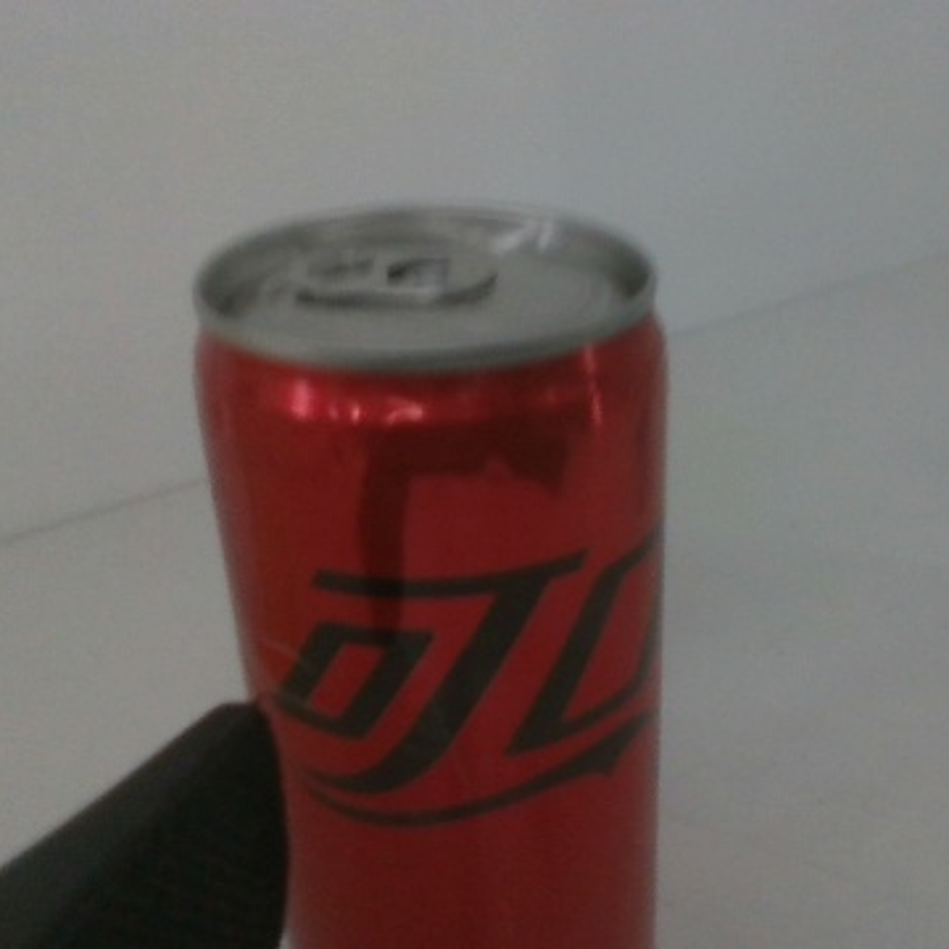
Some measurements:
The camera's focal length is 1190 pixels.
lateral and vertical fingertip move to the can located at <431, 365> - 0.026 meters left, 0.030 meters up
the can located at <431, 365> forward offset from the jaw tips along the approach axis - 0.048 meters
